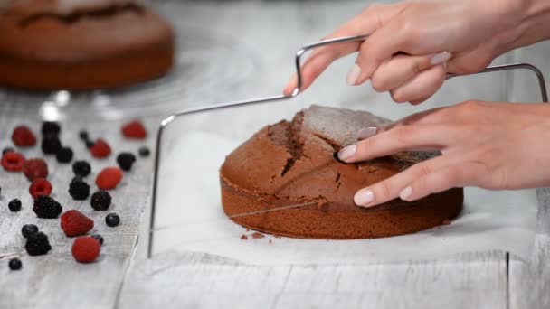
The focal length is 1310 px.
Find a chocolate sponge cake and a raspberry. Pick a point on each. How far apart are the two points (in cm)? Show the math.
Chocolate sponge cake: at (323, 182), depth: about 103.0 cm
Raspberry: at (75, 223), depth: about 105.2 cm
Offset across the image: about 20.1 cm
Depth offset = 105.2 - 103.0 = 2.2 cm
Distance = sqrt(offset across the image^2 + depth offset^2) = sqrt(20.1^2 + 2.2^2) = 20.2 cm
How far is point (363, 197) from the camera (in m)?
1.013
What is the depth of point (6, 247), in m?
1.047
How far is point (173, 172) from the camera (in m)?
1.174
